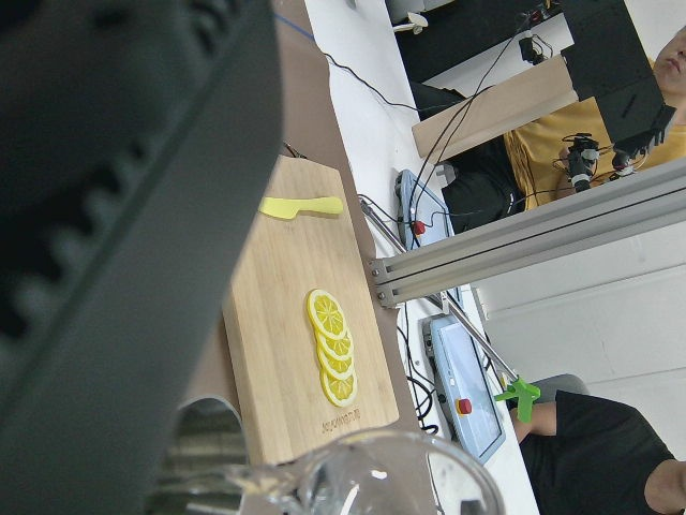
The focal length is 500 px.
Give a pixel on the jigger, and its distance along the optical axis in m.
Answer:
(203, 452), 0.165 m

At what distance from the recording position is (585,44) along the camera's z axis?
3.652ft

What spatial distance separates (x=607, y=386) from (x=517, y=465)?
1.310 metres

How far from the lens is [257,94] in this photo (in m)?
0.107

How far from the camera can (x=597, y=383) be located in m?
2.281

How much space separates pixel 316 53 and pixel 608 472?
134.7 centimetres

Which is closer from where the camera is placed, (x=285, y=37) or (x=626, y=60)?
(x=285, y=37)

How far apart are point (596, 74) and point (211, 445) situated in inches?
47.48

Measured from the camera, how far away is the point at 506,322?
2.495 meters

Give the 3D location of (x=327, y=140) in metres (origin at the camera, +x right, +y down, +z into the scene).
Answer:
(-0.024, -0.164, 0.702)

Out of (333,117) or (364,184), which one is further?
(364,184)

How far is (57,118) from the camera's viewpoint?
93 millimetres

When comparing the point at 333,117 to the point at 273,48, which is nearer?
the point at 273,48

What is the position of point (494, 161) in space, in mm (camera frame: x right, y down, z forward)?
(485, -305, 1600)

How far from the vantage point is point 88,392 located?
0.092 metres

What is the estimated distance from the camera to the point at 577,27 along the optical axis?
3.690 feet

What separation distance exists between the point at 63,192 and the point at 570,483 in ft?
5.368

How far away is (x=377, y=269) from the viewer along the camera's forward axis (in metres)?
0.671
